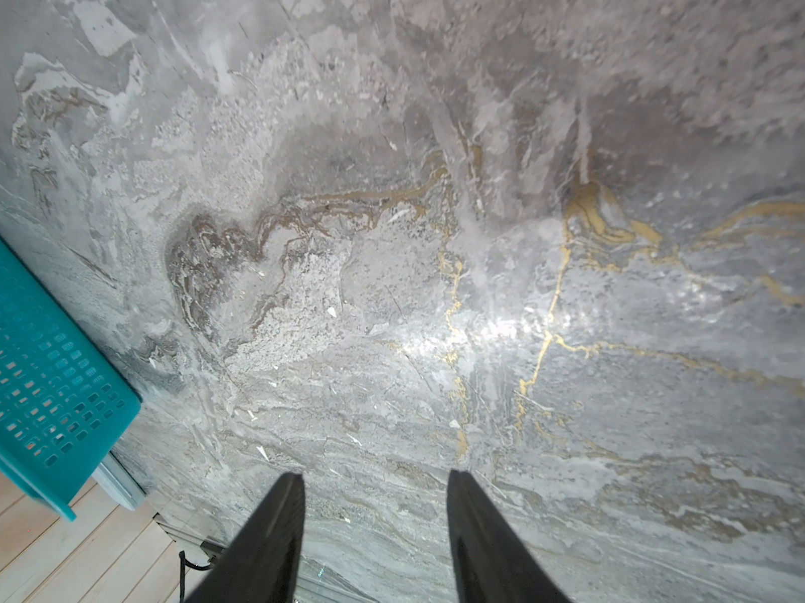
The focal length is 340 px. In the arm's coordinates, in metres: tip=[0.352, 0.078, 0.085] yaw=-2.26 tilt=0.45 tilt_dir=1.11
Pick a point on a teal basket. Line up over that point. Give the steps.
Teal basket: pixel (13, 375)
Where the gripper would land: (456, 334)
Gap right in the picture ~ -0.368 m
Gap up in the picture ~ -0.122 m
Picture right, in the arm's axes = (cos(yaw), sin(yaw)) = (cos(-2.26), sin(-2.26)) = (-0.636, -0.772)
Picture up, in the arm's axes = (-sin(yaw), cos(yaw)) = (0.772, -0.636)
Move = gap right * picture right + gap up * picture up = -0.368 * (-0.636, -0.772) + (-0.122) * (0.772, -0.636) = (0.140, 0.362) m
New position = tip + move = (0.352, 0.078) + (0.140, 0.362) = (0.492, 0.440) m
Length of the move = sqrt(0.140**2 + 0.362**2) = 0.388 m
Lined up already (within 0.02 m)? 0.388 >= 0.02, so no
